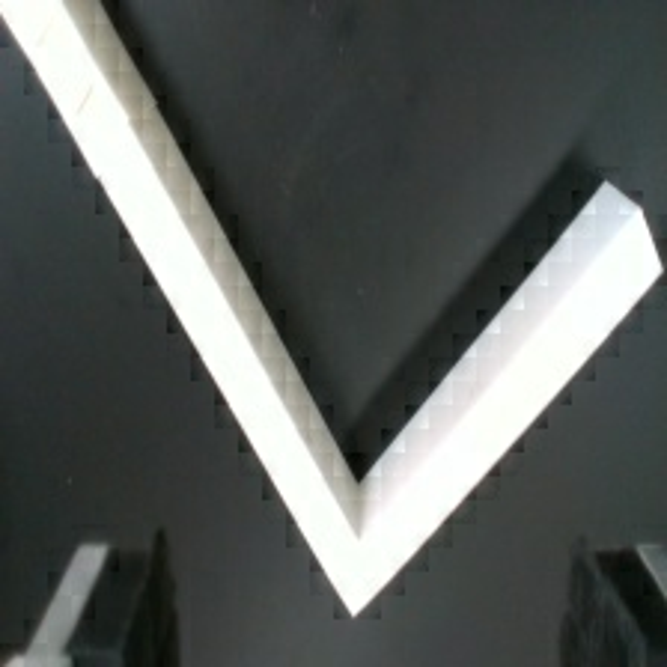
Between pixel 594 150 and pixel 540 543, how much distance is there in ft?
0.41

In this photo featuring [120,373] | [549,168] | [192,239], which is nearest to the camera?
[192,239]

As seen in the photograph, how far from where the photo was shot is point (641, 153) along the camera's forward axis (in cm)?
22.5

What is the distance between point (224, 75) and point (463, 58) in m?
0.11

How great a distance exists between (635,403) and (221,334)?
216 mm

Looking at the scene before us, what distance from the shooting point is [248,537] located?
0.899 ft

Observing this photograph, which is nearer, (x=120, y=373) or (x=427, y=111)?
(x=427, y=111)

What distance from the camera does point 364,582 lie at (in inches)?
9.56

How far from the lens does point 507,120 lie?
0.729 ft

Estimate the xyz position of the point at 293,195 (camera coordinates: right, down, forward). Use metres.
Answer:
(-0.022, -0.037, 0.231)

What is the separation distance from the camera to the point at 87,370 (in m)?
0.25

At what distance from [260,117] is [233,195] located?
0.03 metres

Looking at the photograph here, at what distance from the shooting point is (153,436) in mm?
261

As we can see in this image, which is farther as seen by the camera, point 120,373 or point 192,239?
point 120,373

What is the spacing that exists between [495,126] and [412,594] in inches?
6.17

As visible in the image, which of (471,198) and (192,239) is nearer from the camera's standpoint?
(192,239)

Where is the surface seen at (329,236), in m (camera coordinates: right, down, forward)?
(-0.005, -0.026, 0.235)

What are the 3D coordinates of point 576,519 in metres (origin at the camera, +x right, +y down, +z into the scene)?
(0.134, 0.061, 0.267)

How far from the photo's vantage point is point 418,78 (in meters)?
0.22

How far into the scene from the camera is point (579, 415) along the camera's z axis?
0.25 metres

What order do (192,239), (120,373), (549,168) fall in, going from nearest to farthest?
(192,239) → (549,168) → (120,373)

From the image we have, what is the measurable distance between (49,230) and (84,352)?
0.04 m

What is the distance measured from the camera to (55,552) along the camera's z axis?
278 millimetres
